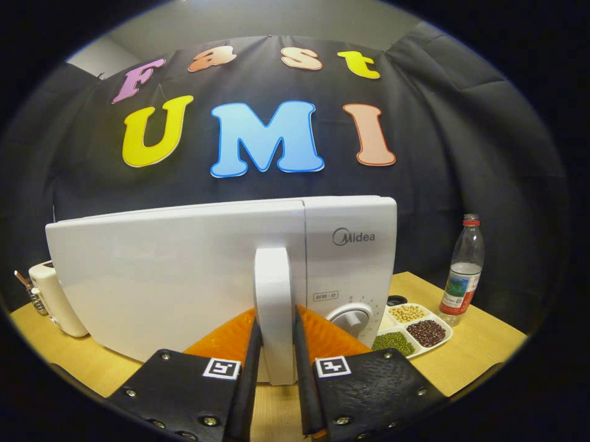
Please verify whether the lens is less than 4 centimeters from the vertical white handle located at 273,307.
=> No.
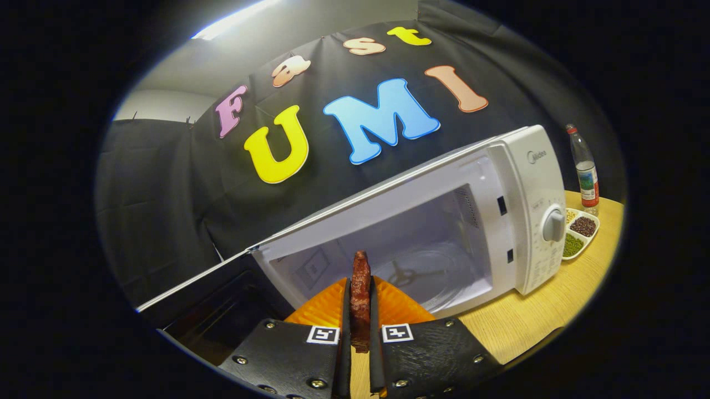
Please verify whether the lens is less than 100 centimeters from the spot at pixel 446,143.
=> Yes.
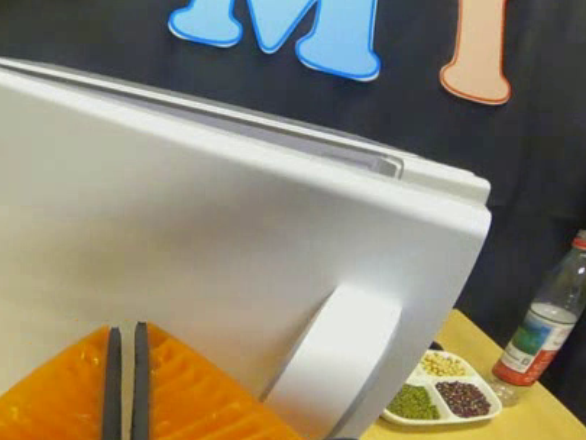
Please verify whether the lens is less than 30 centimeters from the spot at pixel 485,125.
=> No.
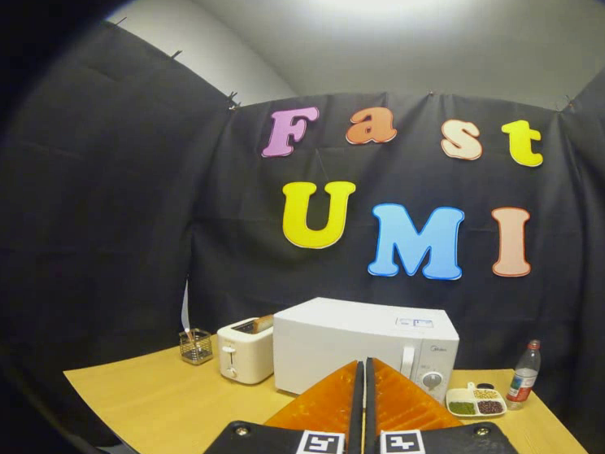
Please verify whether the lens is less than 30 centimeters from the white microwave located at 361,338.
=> No.
